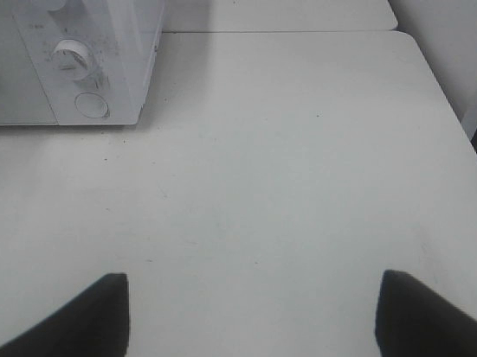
Prompt: is the microwave at x=61, y=62 left of the gripper? Format: JSON
Response: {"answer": true}

Prompt: Answer right or left: which side of the round button at x=91, y=104 is the gripper on in the image? Format: JSON
Response: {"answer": "right"}

Prompt: To decrease the distance from the microwave at x=61, y=62, which vertical direction in the image should the gripper take? Format: JSON
Response: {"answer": "up"}

